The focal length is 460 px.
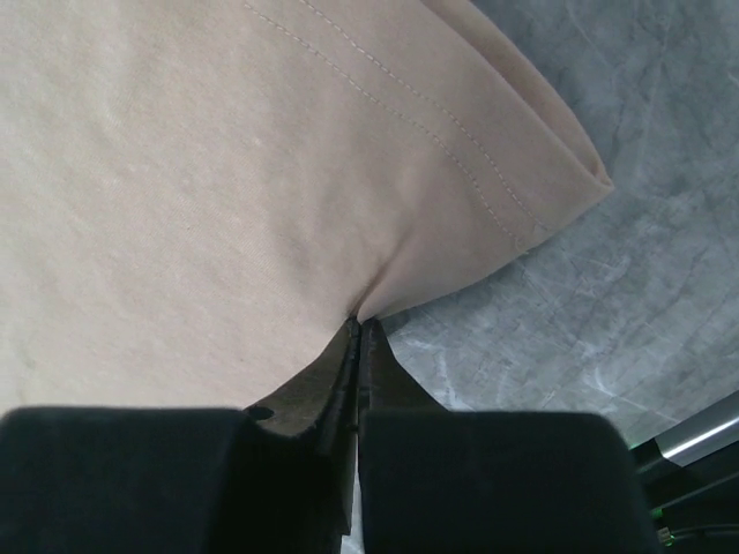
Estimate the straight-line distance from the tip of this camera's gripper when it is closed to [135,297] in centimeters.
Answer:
8.0

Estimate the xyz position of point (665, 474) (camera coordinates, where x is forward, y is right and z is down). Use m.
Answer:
(0.170, 0.108, 0.076)

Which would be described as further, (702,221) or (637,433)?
(637,433)

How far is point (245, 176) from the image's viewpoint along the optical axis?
12.4cm

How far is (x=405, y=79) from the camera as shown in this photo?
104 millimetres

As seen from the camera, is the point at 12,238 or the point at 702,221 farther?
the point at 12,238

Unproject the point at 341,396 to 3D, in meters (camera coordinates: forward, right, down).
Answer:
(0.085, -0.007, 0.023)

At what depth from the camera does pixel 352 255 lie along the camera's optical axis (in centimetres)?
13.4

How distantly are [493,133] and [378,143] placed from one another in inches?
1.11

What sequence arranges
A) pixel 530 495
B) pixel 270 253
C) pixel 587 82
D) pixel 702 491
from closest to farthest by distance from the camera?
pixel 530 495, pixel 587 82, pixel 270 253, pixel 702 491

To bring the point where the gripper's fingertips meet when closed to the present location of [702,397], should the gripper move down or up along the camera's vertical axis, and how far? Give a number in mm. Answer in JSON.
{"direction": "down", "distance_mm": 22}

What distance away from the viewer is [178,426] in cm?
3.3

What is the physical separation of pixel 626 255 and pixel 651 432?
0.254 ft

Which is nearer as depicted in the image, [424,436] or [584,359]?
[424,436]

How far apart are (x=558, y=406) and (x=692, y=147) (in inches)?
3.71

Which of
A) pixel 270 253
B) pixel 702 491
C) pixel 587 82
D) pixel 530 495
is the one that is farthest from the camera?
pixel 702 491

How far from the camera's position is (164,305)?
6.20 inches

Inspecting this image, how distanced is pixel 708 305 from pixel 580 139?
0.215 feet

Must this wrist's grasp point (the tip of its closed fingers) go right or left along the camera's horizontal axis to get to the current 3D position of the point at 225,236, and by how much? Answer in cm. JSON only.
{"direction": "left", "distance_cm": 4.1}

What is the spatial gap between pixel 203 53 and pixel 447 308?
9.5cm

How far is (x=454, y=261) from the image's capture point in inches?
5.03

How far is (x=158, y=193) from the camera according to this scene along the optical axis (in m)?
0.132

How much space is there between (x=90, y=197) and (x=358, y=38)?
0.310 feet

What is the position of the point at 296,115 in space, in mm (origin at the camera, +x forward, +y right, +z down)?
(113, -21, -40)

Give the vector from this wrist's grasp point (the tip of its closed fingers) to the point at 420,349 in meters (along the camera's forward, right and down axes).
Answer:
(0.003, 0.019, 0.006)

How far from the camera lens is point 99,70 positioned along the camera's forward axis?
114mm

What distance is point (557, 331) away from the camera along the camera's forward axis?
0.459 ft
